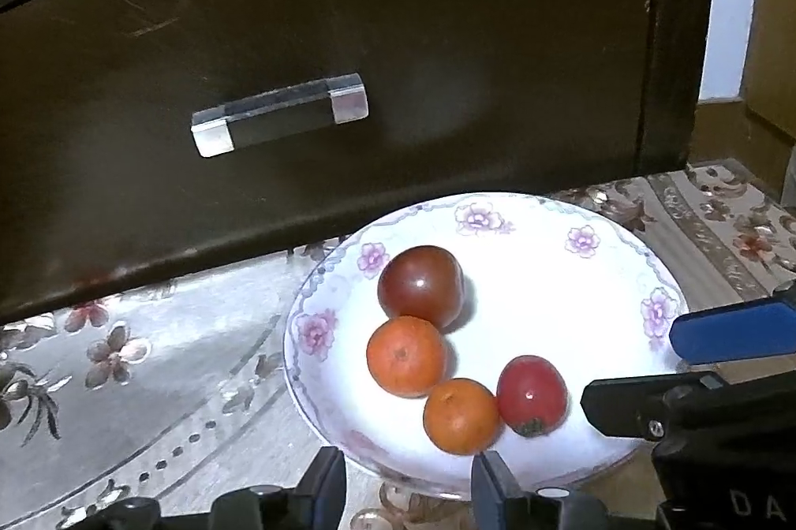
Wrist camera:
Question: Is the red tomato at 529,386 more than 1 centimetre wide, edge to edge? Write 1 for yes and 0 for no.
Answer: 1

Question: Find the distance between the red tomato at 529,386 and the camera. (in centimeters) Digits only.
Answer: 22.8

Question: what is distance of the white flowered plate to the camera
(in centimeters) Digits only.
Answer: 29.4

